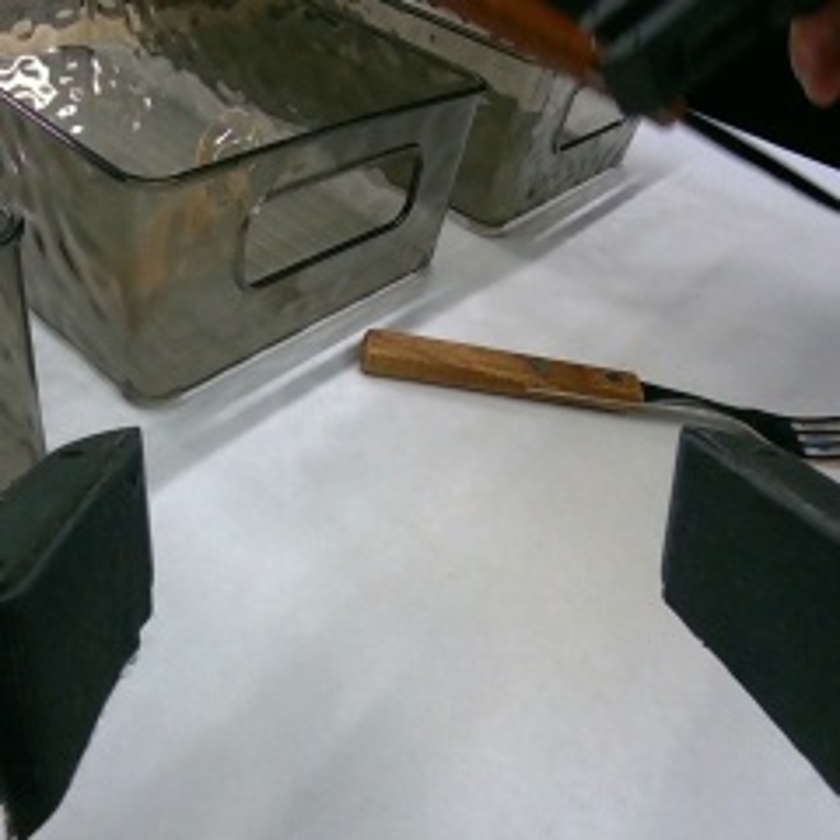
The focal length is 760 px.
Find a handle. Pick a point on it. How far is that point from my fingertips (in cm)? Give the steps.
Where the fingertips would meet: pixel (414, 470), depth ≈ 11.4 cm
Handle: pixel (397, 358), depth ≈ 25.8 cm
Forward = object depth - fingertip depth = 25.8 - 11.4 = 14.4 cm
Right of the fingertips ≈ 0.6 cm
Down from the fingertips ≈ -2.8 cm
Straight-line distance = sqrt(forward^2 + right^2 + down^2) = sqrt(14.4^2 + 0.6^2 + (-2.8)^2) = 14.7 cm
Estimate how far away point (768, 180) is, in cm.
45.5
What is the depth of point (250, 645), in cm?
18.4
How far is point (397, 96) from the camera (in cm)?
29.8
